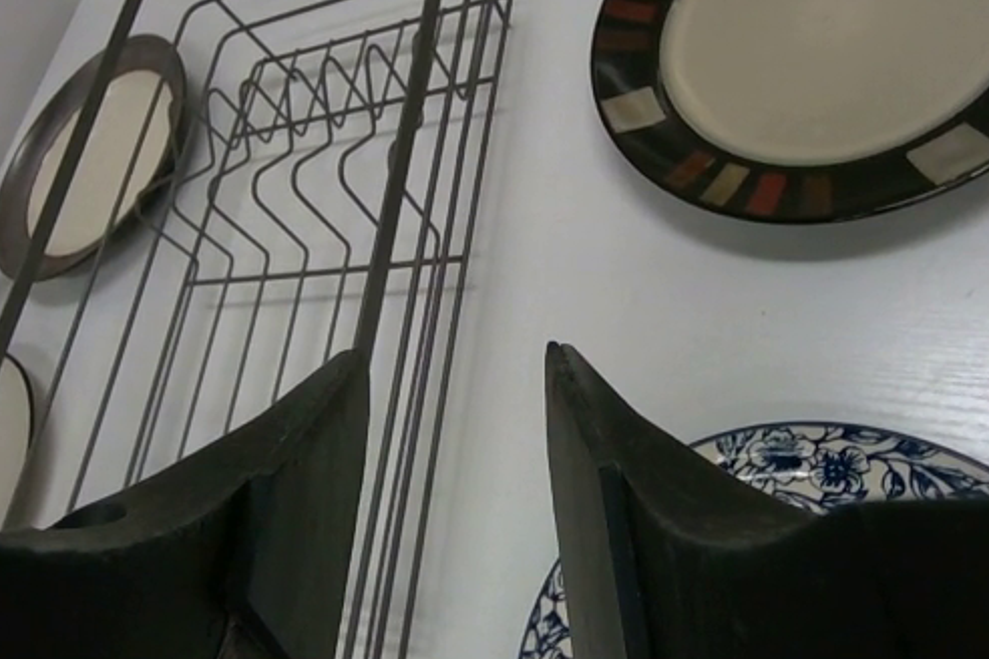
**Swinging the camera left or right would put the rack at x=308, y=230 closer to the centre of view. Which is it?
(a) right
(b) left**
b

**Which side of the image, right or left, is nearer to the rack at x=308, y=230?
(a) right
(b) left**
b

